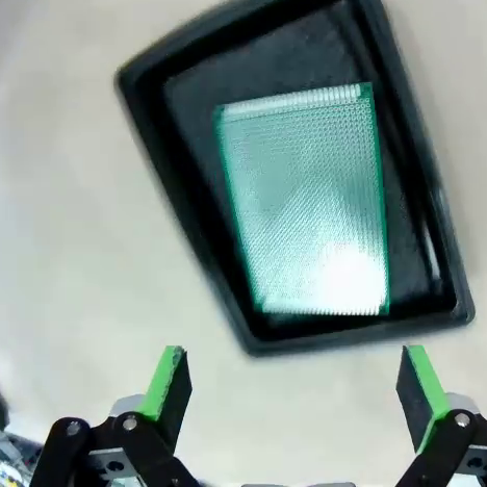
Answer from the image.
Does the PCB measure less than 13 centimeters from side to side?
yes

